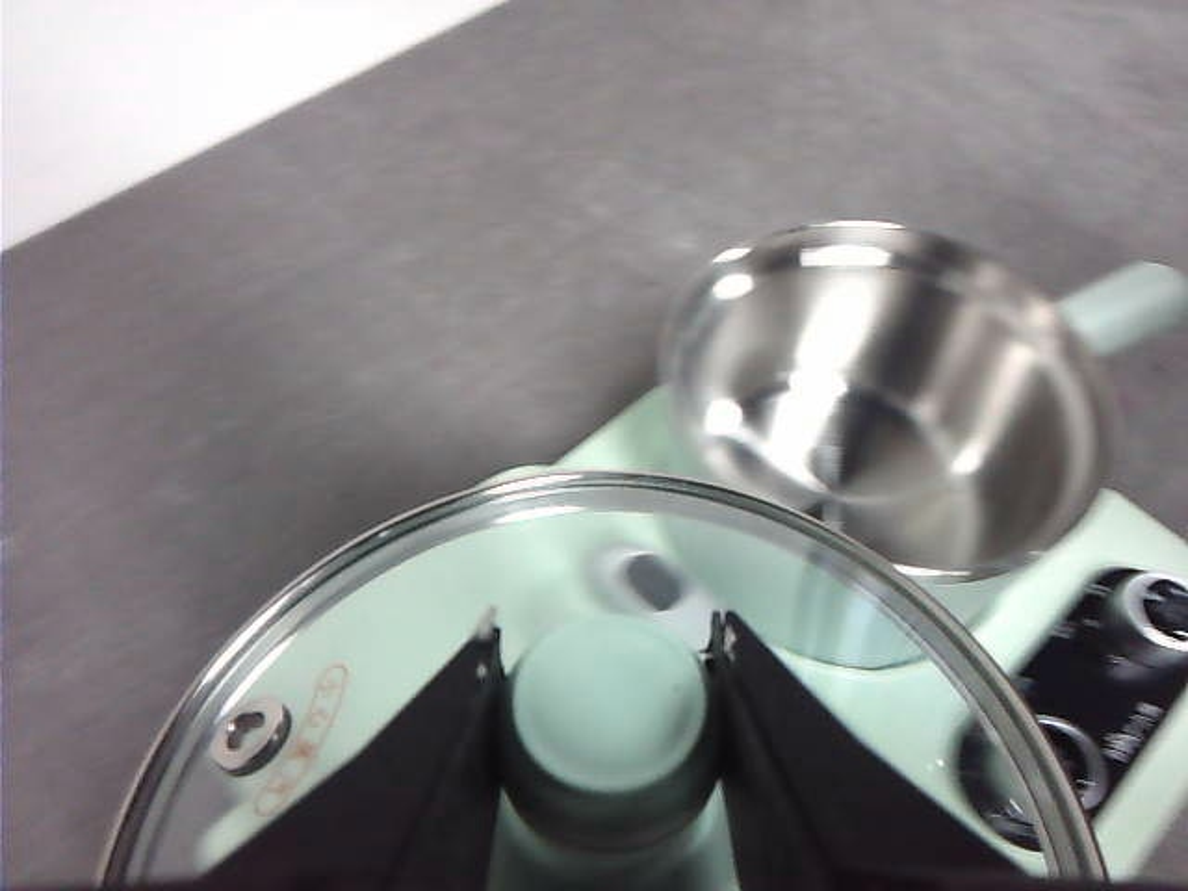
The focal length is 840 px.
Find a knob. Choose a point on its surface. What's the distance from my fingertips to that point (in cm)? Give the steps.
Where the fingertips would meet: at (614, 649), depth ≈ 12.3 cm
Knob: at (1144, 626), depth ≈ 33.0 cm
Forward = object depth - fingertip depth = 33.0 - 12.3 = 20.7 cm
Right of the fingertips ≈ 20.8 cm
Down from the fingertips ≈ 4.1 cm
Distance = √(forward² + right² + down²) = √(20.7² + 20.8² + 4.1²) = 29.6 cm
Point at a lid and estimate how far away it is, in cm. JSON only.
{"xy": [539, 555], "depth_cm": 18.7}
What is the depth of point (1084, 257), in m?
0.532
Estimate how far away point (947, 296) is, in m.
0.352
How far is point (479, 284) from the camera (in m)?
0.515
